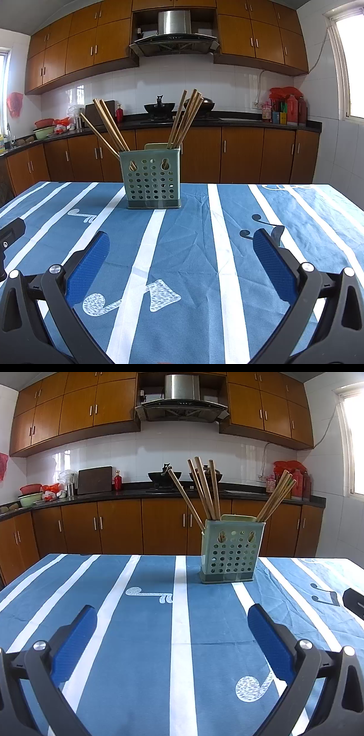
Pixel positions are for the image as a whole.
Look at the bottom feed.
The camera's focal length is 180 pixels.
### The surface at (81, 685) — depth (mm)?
151 mm

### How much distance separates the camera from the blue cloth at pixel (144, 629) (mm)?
258 mm

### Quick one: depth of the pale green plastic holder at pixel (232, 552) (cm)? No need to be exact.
37 cm

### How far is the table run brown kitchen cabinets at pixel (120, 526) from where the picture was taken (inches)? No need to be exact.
56 in

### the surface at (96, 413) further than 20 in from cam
yes

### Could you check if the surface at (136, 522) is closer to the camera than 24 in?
no

